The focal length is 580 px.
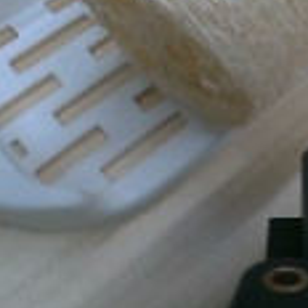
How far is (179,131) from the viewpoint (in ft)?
0.45

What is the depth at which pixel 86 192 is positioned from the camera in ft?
0.40

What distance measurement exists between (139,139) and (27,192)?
2.8 centimetres

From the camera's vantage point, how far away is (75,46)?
149mm

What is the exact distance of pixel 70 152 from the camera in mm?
138

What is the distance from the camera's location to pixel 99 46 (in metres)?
0.15

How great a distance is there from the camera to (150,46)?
4.54 inches

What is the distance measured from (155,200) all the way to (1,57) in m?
0.05

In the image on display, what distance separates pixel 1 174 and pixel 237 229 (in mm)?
49

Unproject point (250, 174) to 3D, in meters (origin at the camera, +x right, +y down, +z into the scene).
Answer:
(0.022, 0.005, 0.131)

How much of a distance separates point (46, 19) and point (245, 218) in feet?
0.23

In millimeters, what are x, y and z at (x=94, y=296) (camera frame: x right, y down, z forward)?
(-11, 29, 126)

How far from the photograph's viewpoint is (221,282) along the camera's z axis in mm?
123

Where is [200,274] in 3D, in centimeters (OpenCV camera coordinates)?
(1.0, 2.6, 12.4)

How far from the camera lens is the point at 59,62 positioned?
14.8 centimetres

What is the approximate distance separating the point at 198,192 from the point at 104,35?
0.153 feet

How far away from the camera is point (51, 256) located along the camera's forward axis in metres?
0.13
